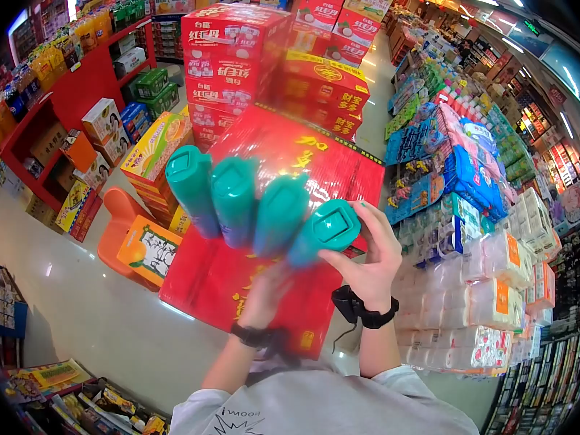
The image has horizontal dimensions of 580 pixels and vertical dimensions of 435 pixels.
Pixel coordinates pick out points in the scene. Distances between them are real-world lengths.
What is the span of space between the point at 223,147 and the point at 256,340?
0.409m

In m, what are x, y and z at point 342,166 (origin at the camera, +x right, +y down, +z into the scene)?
(0.124, -0.122, 0.515)

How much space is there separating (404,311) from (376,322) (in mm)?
948

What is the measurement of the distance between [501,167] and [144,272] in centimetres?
235.2

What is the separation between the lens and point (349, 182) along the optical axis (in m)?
0.498

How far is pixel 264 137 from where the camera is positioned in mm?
496

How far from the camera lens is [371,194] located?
500mm

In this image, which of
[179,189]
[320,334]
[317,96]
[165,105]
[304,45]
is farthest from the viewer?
[165,105]

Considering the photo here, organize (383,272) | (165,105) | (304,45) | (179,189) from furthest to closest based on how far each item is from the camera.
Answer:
(165,105) → (304,45) → (179,189) → (383,272)

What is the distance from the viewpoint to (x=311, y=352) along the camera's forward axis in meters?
0.443

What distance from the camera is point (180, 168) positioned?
260 millimetres

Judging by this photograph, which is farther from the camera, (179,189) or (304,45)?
(304,45)

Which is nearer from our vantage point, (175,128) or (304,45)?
(175,128)

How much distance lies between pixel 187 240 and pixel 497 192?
175.9 centimetres

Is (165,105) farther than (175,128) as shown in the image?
Yes

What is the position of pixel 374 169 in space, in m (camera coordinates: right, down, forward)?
(0.213, -0.121, 0.526)

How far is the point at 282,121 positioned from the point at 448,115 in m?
1.623

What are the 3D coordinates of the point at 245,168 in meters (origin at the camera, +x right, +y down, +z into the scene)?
(-0.094, -0.104, 0.457)

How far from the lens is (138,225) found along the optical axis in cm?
74.4

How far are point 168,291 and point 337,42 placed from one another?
161.1 cm

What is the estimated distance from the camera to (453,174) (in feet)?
3.582

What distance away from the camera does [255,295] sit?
369 millimetres

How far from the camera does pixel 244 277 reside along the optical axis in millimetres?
501
